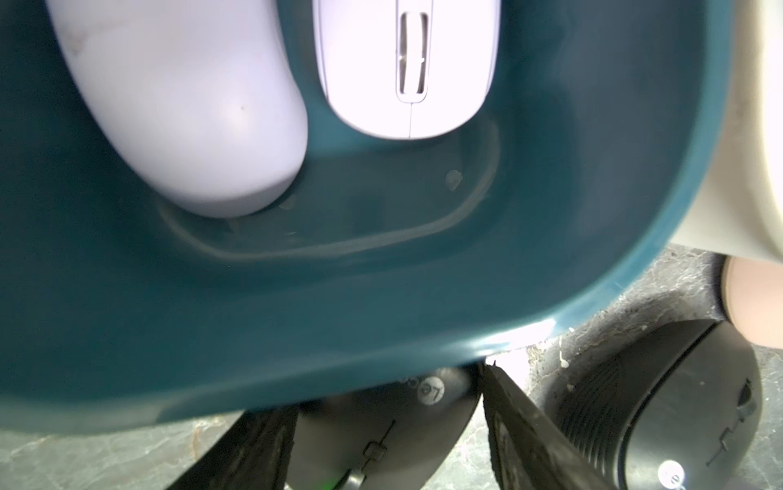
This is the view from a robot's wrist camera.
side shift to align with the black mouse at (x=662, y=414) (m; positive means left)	-0.103
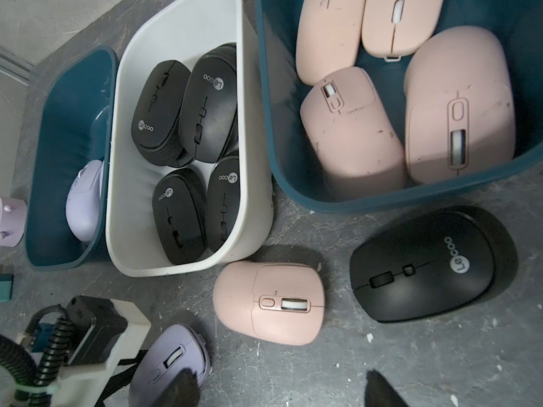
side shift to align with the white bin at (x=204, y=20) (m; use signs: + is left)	0.080
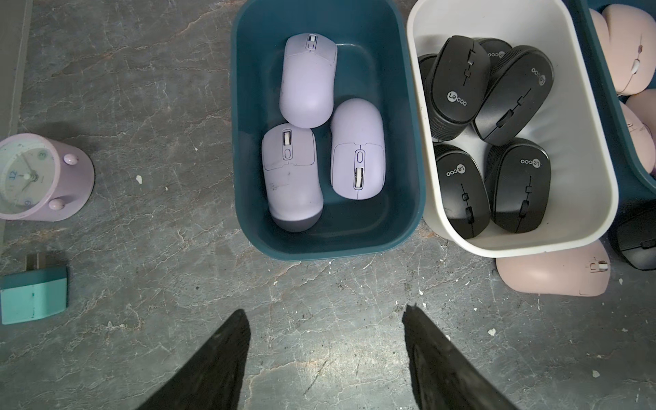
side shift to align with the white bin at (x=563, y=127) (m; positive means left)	-0.239
